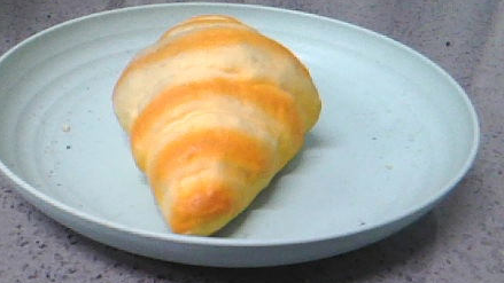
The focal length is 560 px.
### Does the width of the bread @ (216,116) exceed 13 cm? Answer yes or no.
no

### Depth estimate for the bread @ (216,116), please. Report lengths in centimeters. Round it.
20

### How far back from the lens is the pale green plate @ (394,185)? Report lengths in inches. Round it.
9

